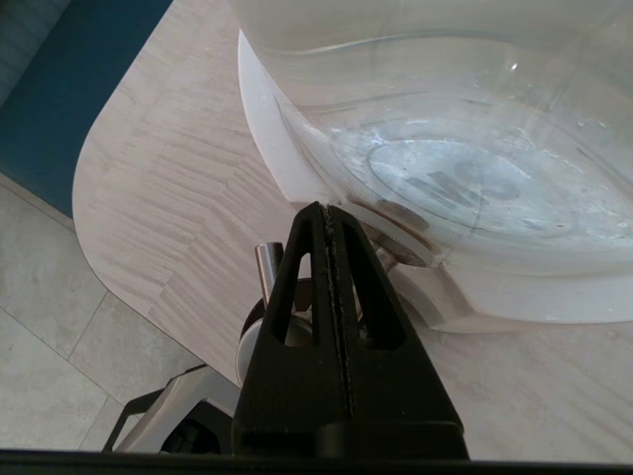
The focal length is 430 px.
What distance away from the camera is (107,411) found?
1.178 metres

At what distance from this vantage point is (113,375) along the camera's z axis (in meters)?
1.196

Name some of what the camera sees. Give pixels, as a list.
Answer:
- tap [268, 260]

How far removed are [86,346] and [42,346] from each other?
170mm

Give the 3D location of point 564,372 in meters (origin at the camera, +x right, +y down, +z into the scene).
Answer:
(0.183, 0.100, 0.328)

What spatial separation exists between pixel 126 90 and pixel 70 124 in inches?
20.27

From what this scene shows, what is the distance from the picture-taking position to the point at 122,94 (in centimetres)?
46.5

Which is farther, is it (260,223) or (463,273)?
(260,223)

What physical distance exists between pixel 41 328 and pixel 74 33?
2.958 ft

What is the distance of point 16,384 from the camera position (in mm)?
1265

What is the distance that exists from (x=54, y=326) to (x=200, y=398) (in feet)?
2.246

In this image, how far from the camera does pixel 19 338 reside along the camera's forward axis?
129.9cm

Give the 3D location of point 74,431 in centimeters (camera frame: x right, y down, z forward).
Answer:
(-71.6, 57.2, 118.8)

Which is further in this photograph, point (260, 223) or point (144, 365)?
point (144, 365)

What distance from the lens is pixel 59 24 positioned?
945 millimetres

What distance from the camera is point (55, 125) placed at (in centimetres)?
87.9

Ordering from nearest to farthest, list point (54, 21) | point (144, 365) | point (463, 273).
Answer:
point (463, 273) < point (54, 21) < point (144, 365)

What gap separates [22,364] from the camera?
4.189 feet
